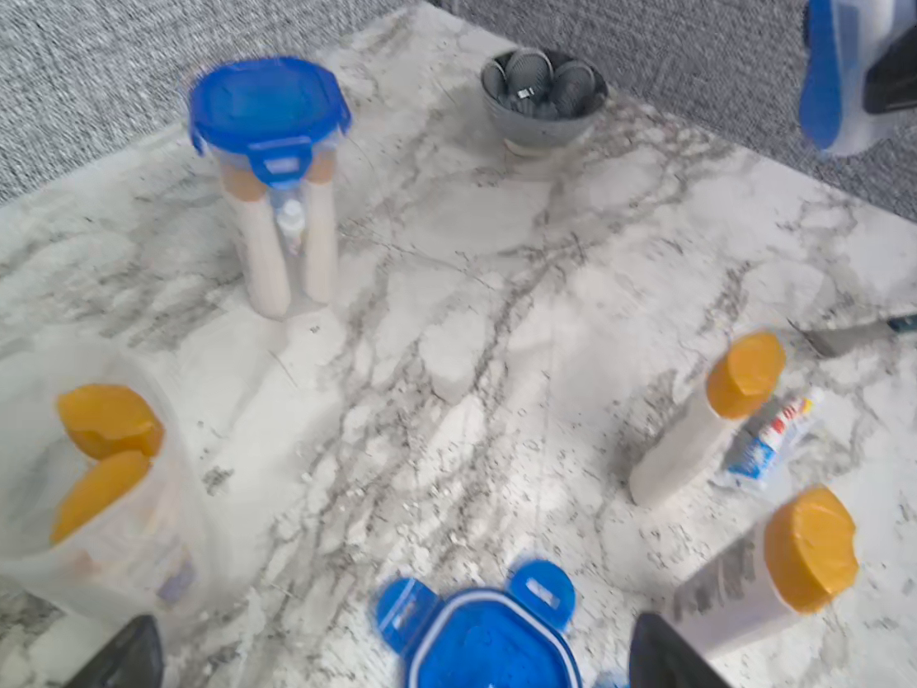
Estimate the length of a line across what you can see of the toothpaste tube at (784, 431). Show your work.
Real size ≈ 7.7 cm
Opposite edges: (737, 487), (813, 398)
Size in the image = sqrt((813 - 737)^2 + (487 - 398)^2) = 117 px
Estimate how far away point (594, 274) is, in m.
0.435
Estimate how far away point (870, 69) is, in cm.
14.7
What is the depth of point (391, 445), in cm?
34.0
